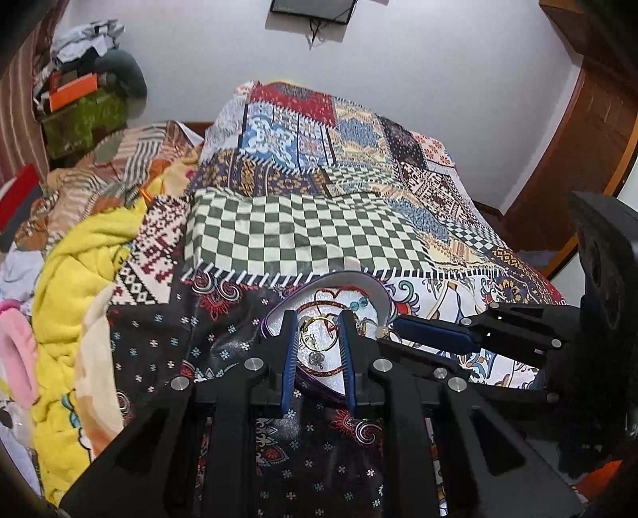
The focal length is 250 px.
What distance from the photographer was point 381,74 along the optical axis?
108.2 centimetres

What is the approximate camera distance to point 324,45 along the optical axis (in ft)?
3.079

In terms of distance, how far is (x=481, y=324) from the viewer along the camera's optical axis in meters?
0.119

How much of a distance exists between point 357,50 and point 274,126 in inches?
39.84

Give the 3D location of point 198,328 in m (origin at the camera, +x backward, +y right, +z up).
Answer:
(-0.152, -0.085, -0.050)

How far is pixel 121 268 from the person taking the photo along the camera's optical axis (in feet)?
0.579

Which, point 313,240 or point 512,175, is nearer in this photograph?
point 313,240

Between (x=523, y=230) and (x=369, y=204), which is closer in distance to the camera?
(x=369, y=204)

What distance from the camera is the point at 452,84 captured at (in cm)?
108.5

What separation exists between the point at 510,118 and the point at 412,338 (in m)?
2.054

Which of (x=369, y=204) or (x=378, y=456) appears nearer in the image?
(x=378, y=456)

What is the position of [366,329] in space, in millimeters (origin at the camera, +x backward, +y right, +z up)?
(-173, 34, -54)

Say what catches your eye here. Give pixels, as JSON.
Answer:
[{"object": "fuzzy yellow blanket", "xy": [76, 279]}, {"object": "gold ring", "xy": [316, 333]}]

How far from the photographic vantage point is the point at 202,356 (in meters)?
0.147

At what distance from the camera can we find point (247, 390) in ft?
0.223

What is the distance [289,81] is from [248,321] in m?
1.375

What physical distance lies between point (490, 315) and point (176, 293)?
23.0cm

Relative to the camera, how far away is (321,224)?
25.5 cm
